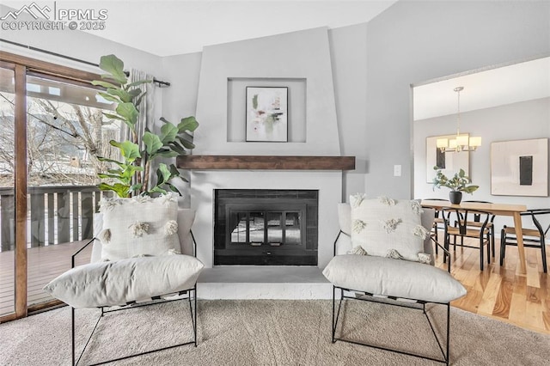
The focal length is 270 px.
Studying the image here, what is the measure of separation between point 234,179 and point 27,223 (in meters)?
1.80

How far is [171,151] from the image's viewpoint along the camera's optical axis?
102 inches

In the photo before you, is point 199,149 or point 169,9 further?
point 199,149

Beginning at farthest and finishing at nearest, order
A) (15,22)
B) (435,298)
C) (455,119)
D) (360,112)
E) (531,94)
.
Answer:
1. (455,119)
2. (531,94)
3. (360,112)
4. (15,22)
5. (435,298)

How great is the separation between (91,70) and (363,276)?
9.73 feet

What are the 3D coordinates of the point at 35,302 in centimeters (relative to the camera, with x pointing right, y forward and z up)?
(-204, 230, -102)

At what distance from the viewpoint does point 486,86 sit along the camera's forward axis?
3.92 metres

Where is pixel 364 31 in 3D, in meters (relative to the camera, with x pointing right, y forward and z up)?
(0.99, 2.96, 1.67)

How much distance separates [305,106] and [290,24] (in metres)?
0.84

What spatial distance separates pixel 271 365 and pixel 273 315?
1.85ft

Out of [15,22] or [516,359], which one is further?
[15,22]

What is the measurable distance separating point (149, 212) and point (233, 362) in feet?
3.94

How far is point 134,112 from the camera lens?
2441 mm

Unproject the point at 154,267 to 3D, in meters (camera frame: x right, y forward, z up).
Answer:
(-0.74, 1.65, -0.52)

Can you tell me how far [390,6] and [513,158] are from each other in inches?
150

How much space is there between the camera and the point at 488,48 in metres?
2.25

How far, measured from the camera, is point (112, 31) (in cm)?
255

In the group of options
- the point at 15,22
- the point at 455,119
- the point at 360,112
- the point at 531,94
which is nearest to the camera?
the point at 15,22

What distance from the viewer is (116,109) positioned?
2389 millimetres

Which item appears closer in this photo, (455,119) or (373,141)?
(373,141)

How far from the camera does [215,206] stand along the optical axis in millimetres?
2949

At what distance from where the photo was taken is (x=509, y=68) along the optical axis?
128 inches

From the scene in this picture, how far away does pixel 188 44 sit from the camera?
287 centimetres
